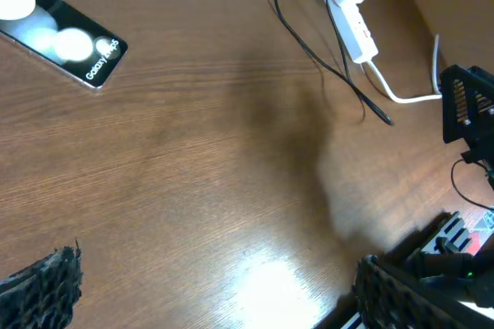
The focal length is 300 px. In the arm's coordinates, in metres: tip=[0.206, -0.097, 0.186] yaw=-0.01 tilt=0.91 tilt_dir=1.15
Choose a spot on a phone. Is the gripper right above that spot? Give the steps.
Phone: at (43, 24)
Spot straight below the gripper: (117, 272)
Error right in the picture: about -0.101 m
Error up in the picture: about 0.229 m
Picture right, in the arm's axes = (cos(yaw), sin(yaw)) = (cos(-0.01), sin(-0.01)) = (1.000, -0.010)
Picture up, in the arm's axes = (-sin(yaw), cos(yaw)) = (0.010, 1.000)
Move = error right * picture right + error up * picture up = -0.101 * (1.000, -0.010) + 0.229 * (0.010, 1.000) = (-0.099, 0.230) m
Target = tip + move = (0.206, -0.097) + (-0.099, 0.230) = (0.107, 0.133) m
Length of the move = sqrt((-0.099)^2 + 0.230^2) = 0.250 m
Lined up (within 0.02 m)? 0.250 >= 0.02, so no
